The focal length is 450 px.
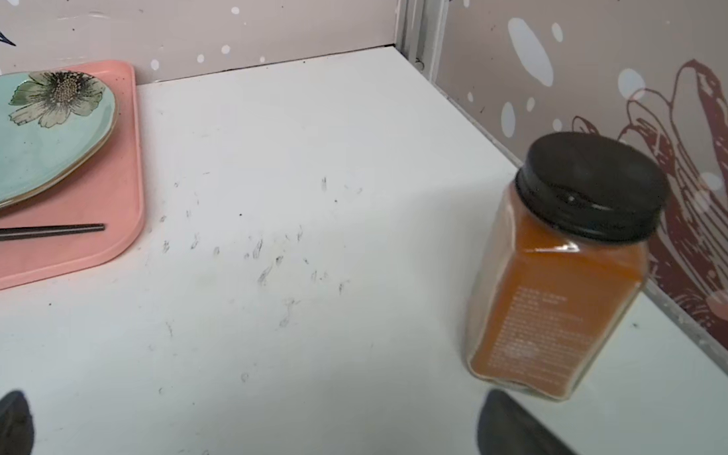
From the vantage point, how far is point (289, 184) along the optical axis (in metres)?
0.319

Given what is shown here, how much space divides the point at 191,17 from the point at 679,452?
0.454 m

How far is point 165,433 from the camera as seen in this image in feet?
0.650

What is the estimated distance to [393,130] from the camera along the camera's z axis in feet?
1.233

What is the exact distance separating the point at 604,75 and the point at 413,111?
0.434 ft

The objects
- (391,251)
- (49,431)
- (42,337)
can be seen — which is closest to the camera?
(49,431)

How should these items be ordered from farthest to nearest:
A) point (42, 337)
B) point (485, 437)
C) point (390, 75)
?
point (390, 75)
point (42, 337)
point (485, 437)

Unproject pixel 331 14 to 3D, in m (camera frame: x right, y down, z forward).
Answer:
(-0.036, -0.220, 0.478)

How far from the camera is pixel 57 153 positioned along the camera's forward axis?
0.296 m

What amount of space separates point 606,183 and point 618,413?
112 mm

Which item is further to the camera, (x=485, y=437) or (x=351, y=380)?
(x=351, y=380)

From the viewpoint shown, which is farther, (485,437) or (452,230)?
(452,230)

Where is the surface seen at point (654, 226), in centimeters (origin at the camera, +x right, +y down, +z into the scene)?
(9.0, -0.3, 17.3)

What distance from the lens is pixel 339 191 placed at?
12.55 inches

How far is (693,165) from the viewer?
0.315 metres

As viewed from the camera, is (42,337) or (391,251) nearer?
(42,337)

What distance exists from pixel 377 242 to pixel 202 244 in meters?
0.110

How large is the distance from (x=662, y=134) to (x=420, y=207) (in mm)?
152

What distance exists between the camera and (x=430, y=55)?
51.6cm

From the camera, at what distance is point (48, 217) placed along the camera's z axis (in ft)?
0.872

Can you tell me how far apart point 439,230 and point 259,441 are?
160 millimetres

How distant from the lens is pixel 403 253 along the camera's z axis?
0.941ft

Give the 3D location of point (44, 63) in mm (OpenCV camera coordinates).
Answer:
(-326, -154, 382)
